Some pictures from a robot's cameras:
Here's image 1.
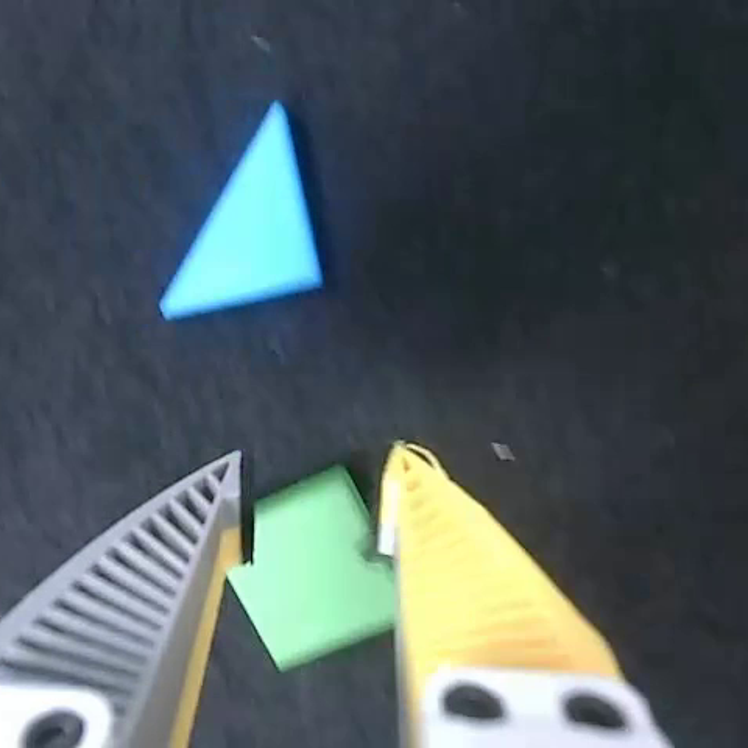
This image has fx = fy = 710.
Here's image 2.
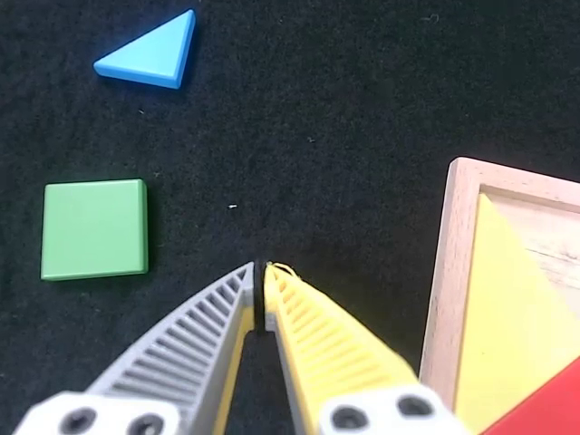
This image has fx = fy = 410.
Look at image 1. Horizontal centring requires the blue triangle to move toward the right.
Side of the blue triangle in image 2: left.
